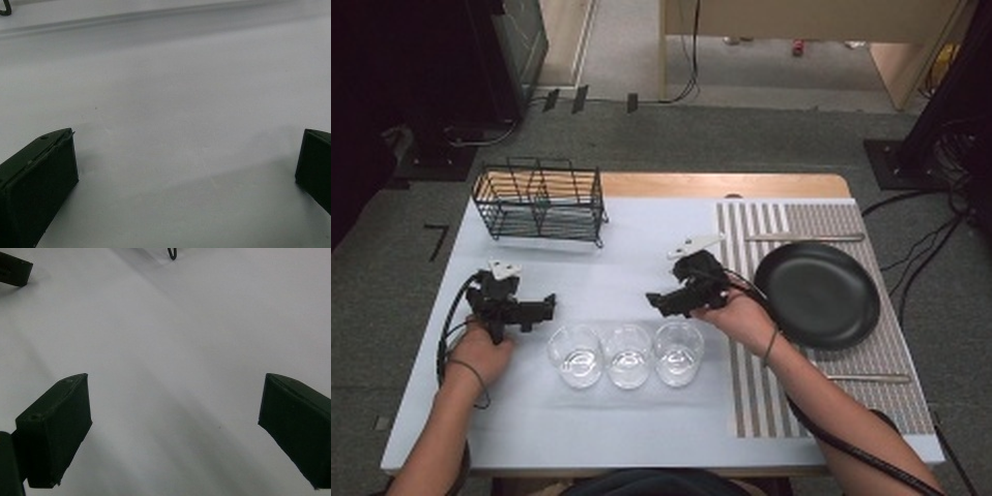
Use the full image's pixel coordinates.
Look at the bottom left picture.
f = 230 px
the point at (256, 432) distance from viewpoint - 13.8cm
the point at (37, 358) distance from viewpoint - 16.9cm
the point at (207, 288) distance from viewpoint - 19.4cm
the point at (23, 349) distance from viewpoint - 17.3cm
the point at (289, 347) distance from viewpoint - 16.5cm
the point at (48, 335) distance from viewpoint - 17.9cm
